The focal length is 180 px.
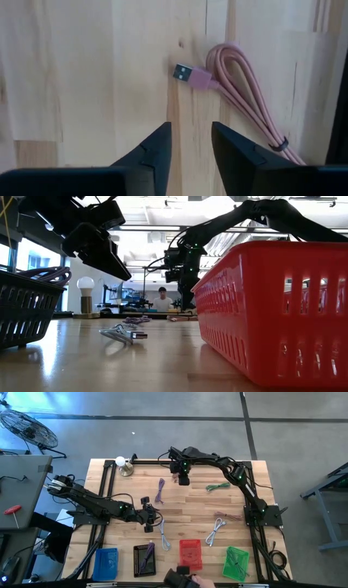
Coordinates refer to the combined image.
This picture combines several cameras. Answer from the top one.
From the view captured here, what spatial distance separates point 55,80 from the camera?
5.58 inches

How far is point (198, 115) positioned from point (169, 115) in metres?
0.024

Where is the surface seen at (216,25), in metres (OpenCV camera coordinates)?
(0.030, -0.056, 0.133)

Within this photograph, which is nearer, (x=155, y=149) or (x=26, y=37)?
(x=155, y=149)

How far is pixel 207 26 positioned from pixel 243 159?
0.339ft

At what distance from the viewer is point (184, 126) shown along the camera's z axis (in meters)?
0.148

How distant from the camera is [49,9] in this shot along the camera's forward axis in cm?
13.2

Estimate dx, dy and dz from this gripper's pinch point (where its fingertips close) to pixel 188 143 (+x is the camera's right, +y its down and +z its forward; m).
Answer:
(-0.001, 0.019, 0.042)

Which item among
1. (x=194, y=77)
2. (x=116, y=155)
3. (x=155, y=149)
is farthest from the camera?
(x=116, y=155)

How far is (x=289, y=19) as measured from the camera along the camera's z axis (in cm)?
13.2

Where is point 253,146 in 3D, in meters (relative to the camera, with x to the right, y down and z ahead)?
(0.031, 0.019, 0.072)

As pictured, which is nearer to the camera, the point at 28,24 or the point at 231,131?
the point at 231,131

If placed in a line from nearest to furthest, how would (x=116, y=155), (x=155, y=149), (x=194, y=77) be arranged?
(x=155, y=149)
(x=194, y=77)
(x=116, y=155)

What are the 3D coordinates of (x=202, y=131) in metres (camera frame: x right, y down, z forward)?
(0.021, 0.028, 0.149)

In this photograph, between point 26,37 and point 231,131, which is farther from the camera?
point 26,37

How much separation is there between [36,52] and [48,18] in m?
0.028

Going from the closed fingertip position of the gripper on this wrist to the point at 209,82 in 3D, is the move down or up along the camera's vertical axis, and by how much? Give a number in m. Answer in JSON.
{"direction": "up", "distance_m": 0.031}

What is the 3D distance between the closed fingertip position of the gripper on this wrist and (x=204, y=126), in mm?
41

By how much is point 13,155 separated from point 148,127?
123mm

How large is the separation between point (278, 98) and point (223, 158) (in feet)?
0.290

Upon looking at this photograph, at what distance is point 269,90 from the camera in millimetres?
142

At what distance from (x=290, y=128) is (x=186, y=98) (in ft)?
0.300

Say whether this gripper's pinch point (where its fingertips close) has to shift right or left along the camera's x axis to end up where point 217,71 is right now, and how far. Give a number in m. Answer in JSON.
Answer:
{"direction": "right", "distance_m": 0.019}

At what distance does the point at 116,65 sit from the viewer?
139mm

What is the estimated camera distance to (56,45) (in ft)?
0.449

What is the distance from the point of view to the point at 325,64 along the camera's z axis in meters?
0.137

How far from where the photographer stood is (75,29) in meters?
0.135
